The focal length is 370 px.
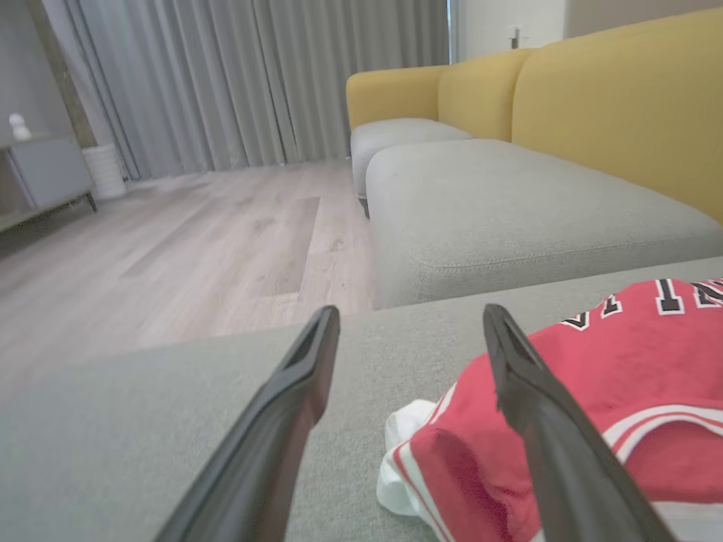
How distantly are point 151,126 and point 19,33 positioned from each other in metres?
0.975

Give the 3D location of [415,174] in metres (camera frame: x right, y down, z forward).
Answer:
(0.132, -0.236, 0.899)

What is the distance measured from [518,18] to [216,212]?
1.913 metres

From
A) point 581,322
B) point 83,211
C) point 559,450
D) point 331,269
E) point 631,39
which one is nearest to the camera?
point 559,450

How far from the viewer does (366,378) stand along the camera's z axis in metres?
0.259

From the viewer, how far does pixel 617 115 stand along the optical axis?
0.808 meters

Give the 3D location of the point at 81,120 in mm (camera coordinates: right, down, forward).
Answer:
(-1862, -1003, 2663)

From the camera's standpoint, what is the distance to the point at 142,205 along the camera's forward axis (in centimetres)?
252.6

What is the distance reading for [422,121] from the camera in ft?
7.017

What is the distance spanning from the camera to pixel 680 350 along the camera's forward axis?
16.6 centimetres

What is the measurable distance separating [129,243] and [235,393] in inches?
73.28

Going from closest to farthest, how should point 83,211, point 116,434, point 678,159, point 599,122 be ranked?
1. point 116,434
2. point 678,159
3. point 599,122
4. point 83,211

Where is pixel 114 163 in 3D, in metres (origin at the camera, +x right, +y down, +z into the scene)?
(-1.711, -0.744, 2.765)

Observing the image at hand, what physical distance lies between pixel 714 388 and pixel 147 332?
48.25 inches

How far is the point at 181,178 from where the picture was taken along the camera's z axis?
3.326m

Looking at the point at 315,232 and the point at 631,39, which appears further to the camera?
the point at 315,232

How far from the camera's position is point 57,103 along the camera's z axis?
264.3 centimetres

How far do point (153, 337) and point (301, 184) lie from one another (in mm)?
1723

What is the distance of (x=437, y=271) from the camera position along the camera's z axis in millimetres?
511

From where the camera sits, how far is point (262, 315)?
1.093 meters

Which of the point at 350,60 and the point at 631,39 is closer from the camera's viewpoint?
the point at 631,39

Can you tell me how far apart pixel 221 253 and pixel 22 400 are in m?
1.309

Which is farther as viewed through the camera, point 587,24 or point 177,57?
point 177,57
